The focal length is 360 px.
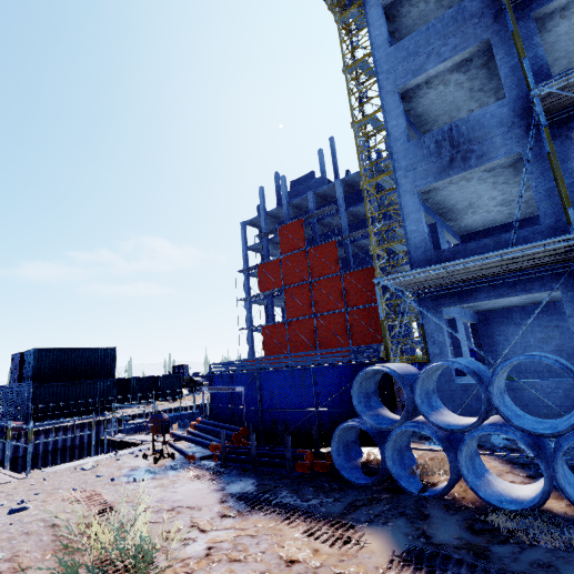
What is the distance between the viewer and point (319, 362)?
966 cm

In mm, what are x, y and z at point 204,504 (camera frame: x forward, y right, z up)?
(6876, -1616, -4229)

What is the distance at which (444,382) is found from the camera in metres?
10.8

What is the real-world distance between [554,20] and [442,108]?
4.09 metres

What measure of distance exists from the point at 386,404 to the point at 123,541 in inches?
232

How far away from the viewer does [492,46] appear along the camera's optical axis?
11.2 meters

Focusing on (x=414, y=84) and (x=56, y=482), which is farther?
(x=414, y=84)

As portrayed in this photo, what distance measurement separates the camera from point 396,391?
505 inches

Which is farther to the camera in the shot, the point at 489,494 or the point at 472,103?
the point at 472,103

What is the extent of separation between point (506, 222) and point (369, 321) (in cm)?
1989

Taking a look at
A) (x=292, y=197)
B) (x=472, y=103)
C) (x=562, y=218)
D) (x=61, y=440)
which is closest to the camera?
(x=562, y=218)

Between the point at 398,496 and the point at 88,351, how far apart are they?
28153mm

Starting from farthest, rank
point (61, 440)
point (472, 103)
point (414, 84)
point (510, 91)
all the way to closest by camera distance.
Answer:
point (61, 440), point (472, 103), point (414, 84), point (510, 91)

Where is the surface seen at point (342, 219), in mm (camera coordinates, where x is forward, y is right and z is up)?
(41664, 6333, 7893)

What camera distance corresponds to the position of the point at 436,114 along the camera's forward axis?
1532 centimetres

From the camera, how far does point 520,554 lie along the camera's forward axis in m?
4.54

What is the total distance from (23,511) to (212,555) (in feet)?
14.4

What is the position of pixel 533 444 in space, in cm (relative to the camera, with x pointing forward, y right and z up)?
(551, 364, -234)

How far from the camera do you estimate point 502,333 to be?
671 inches

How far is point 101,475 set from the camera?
898 cm

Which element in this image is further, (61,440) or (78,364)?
(78,364)

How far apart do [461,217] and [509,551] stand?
1405 cm

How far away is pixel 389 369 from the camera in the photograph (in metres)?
7.09
